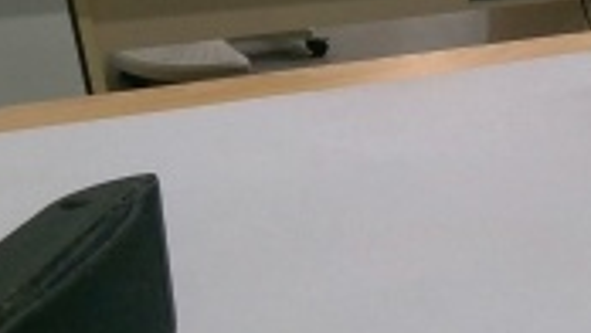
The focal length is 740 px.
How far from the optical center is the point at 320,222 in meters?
0.331

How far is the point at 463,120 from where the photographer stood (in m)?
0.415

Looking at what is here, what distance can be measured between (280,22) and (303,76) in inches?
40.64

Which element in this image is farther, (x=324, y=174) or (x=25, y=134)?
(x=25, y=134)

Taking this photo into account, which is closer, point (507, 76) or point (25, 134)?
point (25, 134)

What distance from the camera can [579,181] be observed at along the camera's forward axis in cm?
34.5

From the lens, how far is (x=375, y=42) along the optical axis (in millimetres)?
2220

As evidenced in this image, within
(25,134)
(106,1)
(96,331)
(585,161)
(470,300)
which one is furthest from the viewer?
(106,1)

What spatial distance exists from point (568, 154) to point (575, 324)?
137 millimetres

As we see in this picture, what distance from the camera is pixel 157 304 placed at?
0.094 metres

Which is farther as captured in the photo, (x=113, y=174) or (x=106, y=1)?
(x=106, y=1)

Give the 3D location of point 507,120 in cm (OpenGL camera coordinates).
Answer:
(12.2, 2.6, -41.1)

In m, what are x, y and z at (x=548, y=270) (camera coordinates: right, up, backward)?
(0.102, -0.042, -0.285)

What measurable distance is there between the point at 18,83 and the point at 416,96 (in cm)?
114.9

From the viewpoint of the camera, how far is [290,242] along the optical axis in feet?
1.045

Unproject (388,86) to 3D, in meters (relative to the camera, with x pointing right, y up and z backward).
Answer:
(0.061, 0.051, -0.470)

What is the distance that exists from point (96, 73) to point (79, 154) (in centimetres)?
112.7

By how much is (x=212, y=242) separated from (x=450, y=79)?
21.9 centimetres

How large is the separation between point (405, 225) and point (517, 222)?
0.164ft

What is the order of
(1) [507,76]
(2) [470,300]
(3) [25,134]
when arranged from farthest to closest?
1. (1) [507,76]
2. (3) [25,134]
3. (2) [470,300]

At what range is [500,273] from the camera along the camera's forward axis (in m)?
0.285

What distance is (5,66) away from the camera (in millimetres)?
1427

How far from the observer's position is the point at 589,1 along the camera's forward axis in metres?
1.683
